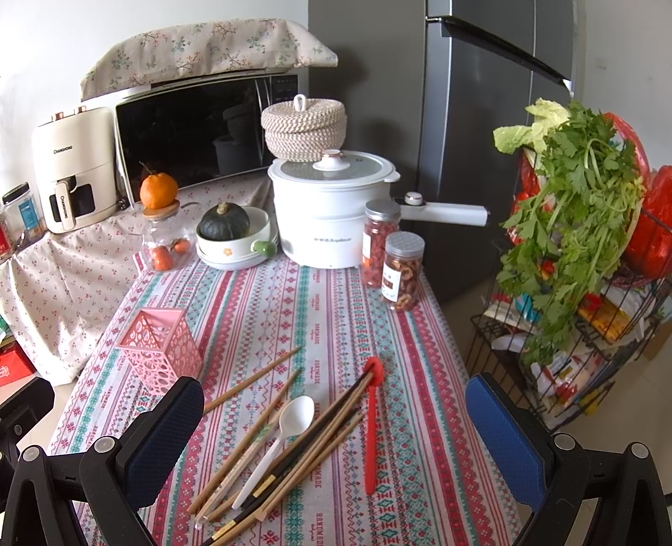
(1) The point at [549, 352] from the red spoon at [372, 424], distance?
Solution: 23.1 cm
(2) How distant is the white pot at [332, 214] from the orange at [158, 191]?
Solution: About 35.3 cm, straight-line.
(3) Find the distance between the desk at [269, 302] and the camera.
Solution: Depth: 52.3 cm.
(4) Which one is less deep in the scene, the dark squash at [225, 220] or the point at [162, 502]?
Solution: Looks like the point at [162, 502].
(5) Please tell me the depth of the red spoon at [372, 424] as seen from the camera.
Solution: About 33.4 cm.
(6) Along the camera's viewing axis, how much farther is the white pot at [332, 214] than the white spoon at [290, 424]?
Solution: Around 17.3 cm, I think.
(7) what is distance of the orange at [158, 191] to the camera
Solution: Roughly 52.1 cm from the viewpoint.
